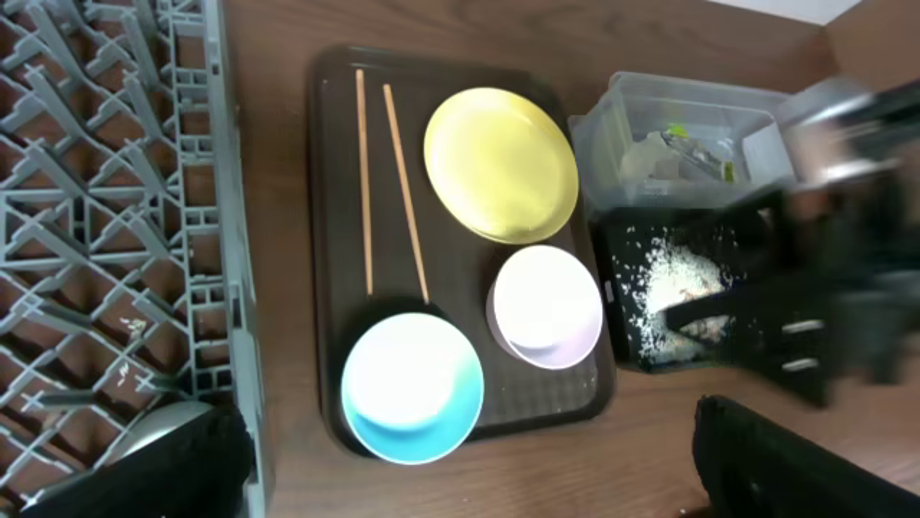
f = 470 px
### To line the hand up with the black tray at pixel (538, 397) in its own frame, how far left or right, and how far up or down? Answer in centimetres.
To center the black tray at pixel (538, 397) on the tool axis, the gripper moves 8 cm to the right and 26 cm down.

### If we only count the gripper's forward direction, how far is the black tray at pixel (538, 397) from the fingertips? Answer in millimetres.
The gripper's remaining advance to be level with the black tray at pixel (538, 397) is 291 mm.

